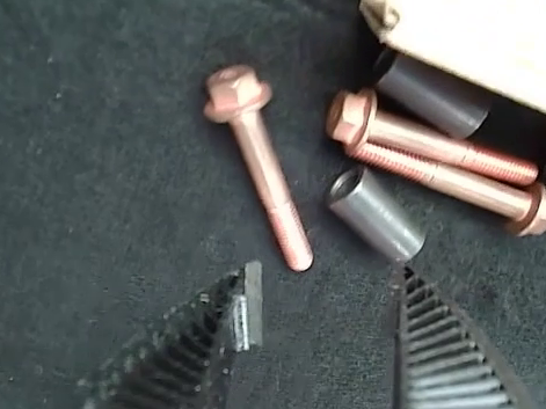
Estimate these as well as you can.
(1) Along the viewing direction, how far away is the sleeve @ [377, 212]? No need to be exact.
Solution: about 166 millimetres
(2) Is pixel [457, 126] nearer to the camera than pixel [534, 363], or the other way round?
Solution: pixel [457, 126]
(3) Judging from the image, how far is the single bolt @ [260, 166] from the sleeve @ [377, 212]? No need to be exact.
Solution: about 40 millimetres
